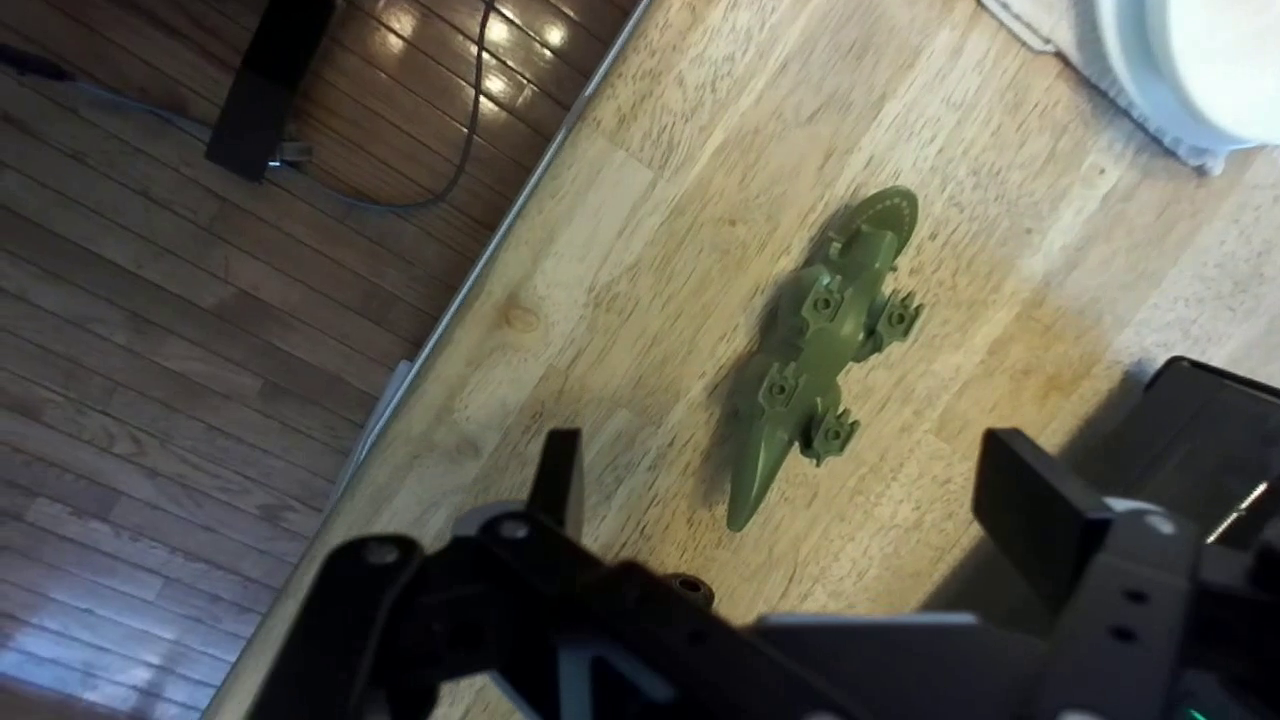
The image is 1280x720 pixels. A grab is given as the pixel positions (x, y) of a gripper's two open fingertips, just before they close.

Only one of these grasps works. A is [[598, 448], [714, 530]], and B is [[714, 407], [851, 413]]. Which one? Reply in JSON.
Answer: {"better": "B", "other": "slips"}

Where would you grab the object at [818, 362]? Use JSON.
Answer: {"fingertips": [[734, 329], [859, 381]]}

